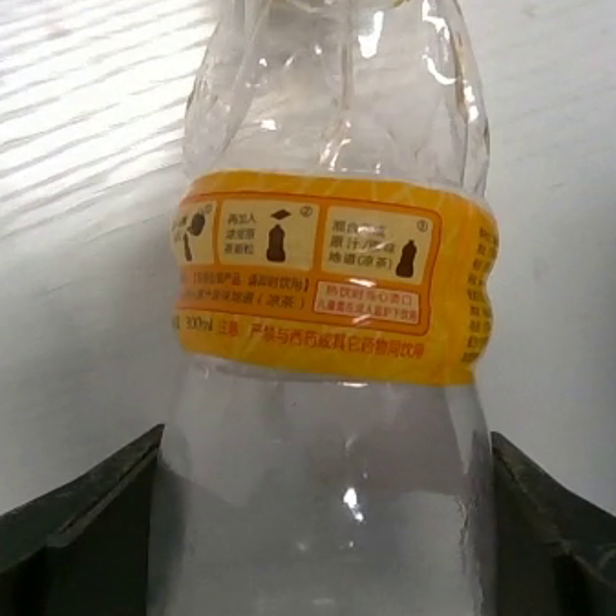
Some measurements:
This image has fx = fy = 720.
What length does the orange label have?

5.0cm end to end.

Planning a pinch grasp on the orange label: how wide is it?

Approximately 2.9cm.

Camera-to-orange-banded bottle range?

About 11.1cm from the camera.

